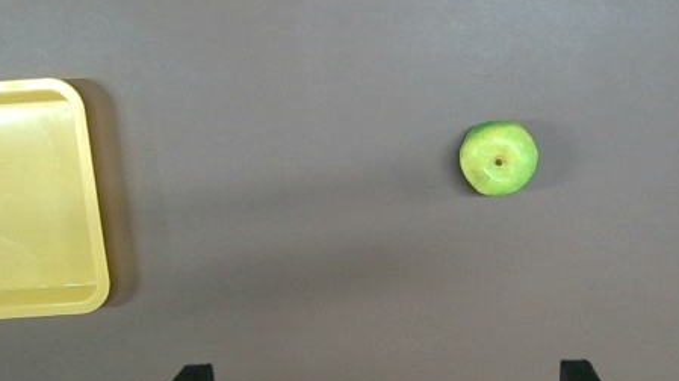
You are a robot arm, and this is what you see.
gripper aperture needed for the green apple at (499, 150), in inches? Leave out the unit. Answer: 3.1
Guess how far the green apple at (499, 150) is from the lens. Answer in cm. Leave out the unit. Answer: 58.6
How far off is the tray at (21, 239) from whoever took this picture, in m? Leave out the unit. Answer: 0.669
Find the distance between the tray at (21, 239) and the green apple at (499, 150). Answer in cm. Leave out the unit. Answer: 55.6
